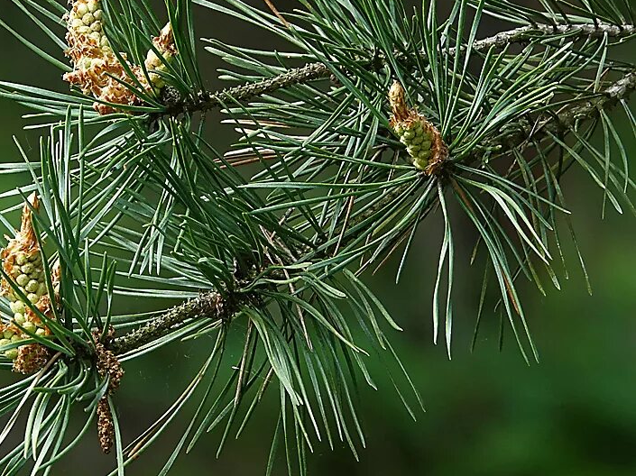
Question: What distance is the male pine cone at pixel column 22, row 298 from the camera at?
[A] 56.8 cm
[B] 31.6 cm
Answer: [B] 31.6 cm

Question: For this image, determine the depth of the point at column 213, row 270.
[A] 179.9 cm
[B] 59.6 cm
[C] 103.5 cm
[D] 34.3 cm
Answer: [D] 34.3 cm

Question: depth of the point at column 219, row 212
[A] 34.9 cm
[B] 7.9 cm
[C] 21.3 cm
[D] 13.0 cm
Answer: [A] 34.9 cm

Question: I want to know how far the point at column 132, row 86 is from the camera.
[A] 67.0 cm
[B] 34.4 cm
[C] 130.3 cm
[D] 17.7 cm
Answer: [B] 34.4 cm

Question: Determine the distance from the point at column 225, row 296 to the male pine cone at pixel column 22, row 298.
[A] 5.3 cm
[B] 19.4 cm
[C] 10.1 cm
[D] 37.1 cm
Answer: [A] 5.3 cm

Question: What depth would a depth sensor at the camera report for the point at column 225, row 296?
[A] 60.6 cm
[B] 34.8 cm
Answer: [B] 34.8 cm

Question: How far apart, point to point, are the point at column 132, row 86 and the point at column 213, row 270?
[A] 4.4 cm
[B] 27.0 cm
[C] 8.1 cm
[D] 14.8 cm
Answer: [A] 4.4 cm

